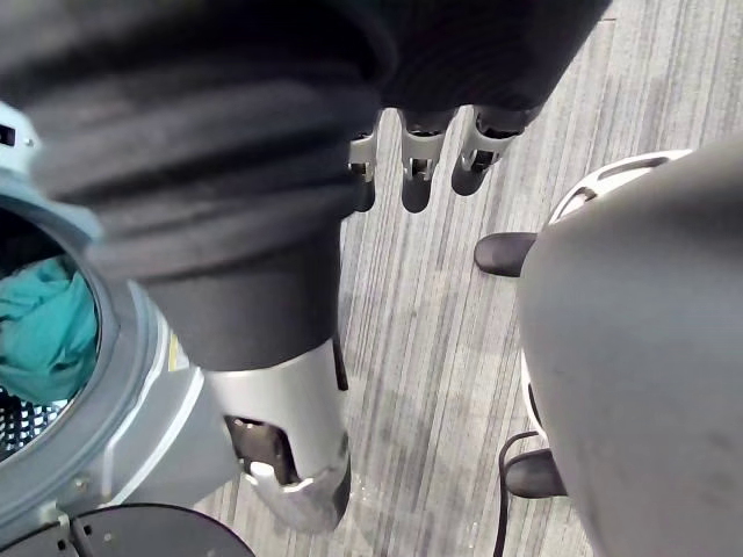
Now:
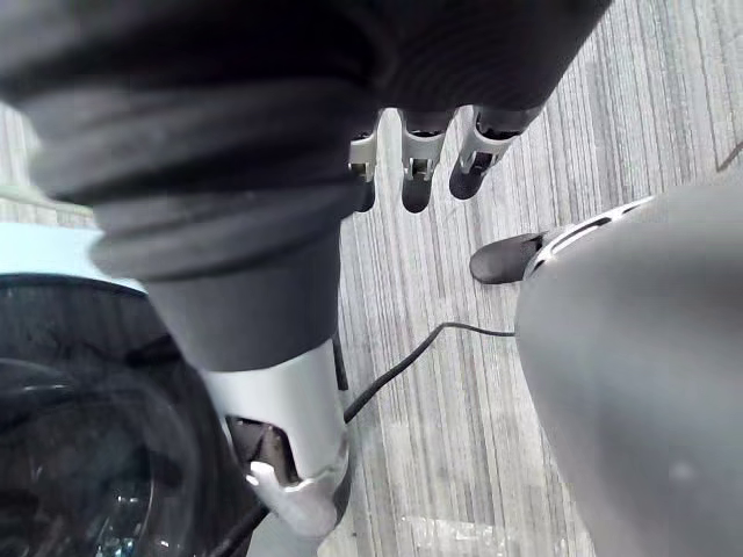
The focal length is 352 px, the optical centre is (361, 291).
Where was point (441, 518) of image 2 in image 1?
[370, 475]
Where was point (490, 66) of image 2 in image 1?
on the gripper
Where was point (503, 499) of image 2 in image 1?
[433, 473]
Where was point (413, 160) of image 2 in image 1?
on the gripper
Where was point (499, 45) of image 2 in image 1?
on the gripper
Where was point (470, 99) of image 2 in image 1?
on the gripper
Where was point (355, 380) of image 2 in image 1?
hidden
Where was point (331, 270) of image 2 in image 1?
on the gripper
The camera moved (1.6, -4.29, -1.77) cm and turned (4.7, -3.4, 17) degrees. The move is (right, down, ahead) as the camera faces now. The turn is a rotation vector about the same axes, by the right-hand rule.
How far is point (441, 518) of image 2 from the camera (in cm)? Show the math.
Same point in image 1: (370, 475)
Lens distortion: small
Corrected for the turn = (370, 475) rotated by (-4.7, 3.4, -17) degrees = (452, 500)
Disparity in y = 500 - 518 = -18 px
Pixels from centre = 500 - 291 = 209 px
Depth = (focal length · move down - pixels from centre · move ahead) / disparity = (352 · (-4.29) - 209 · (-1.77)) / (-18) = (-1510.08 - (-369.93)) / (-18) = -1140.15 / (-18) = 63.3 cm
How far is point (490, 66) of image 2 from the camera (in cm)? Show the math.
Same point in image 1: it moves with the camera, so can't triangulate
Estimated depth ≈ 7.2 cm
